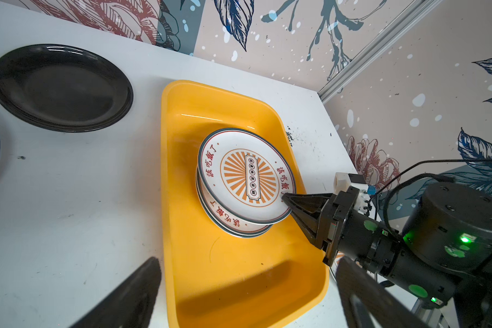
(1) sideways offset the black plate at pixel x=56, y=84 vs gripper
(Unit: inches)
Solution: left: 11.2 inches
(2) tell me up or down in the wrist image to point at the black plate at pixel x=56, y=84
Solution: up
(3) The top plate at pixel x=246, y=174 sideways from the fingers: how far (inches)?
Solution: left: 0.1 inches
